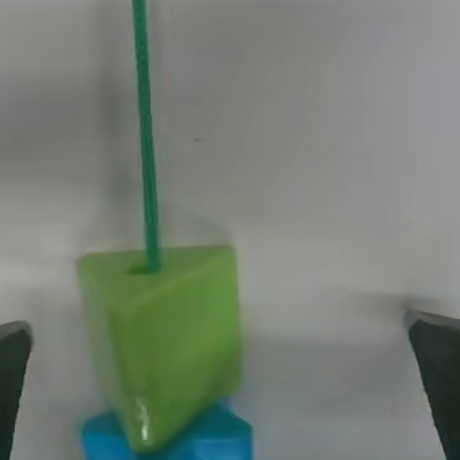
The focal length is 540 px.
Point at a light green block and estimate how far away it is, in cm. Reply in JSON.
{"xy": [164, 331], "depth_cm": 8.8}
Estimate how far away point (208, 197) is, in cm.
10.2
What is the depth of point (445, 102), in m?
0.09
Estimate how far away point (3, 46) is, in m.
0.10
